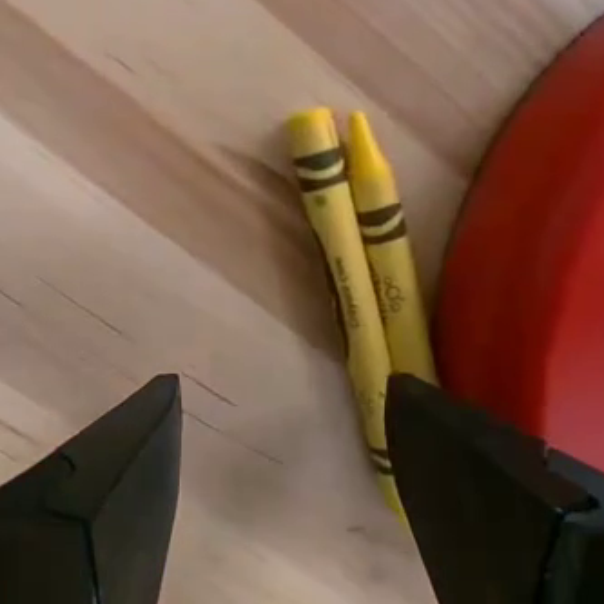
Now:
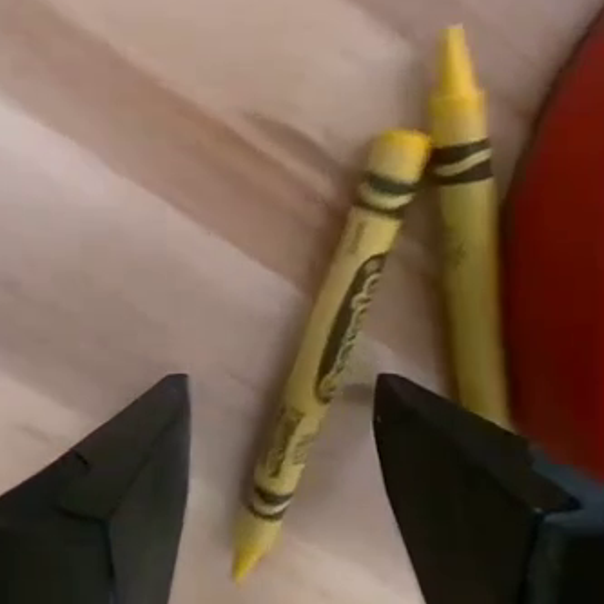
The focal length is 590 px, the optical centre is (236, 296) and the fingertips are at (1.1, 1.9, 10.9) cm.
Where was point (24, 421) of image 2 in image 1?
[0, 416]
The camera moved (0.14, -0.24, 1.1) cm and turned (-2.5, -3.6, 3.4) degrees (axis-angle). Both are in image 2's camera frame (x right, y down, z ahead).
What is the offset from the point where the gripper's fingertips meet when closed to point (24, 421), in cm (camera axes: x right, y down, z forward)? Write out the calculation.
Same point in image 1: (0, 416)
Lens distortion: small
Corrected for the turn = (0, 416) rotated by (2.5, 3.6, -3.4) degrees = (50, 399)
Shift in x = 50 − 24 = 26 px
Pixels from centre = 50 − 236 = -186 px
Depth = (focal length × move right − pixels from centre × move ahead) / shift = (590 × 0.14 − (-186) × 1.1) / 26 = (82.6 − (-204.6)) / 26 = 287.2 / 26 = 11.0 cm
Right of the camera = (x − centre x) × depth / focal length = (24 − 236) × 11.0 / 590 = -4.0 cm
Down from the camera = (y − centre y) × depth / focal length = (421 − 296) × 11.0 / 590 = 2.3 cm
Offset = (right, down, depth) − fingertips = (-4.0, 2.3, 11.0) − (1.1, 1.9, 10.9) = (-5.1, 0.4, 0.1) cm
If I closed now, would that point be between the fingertips? no
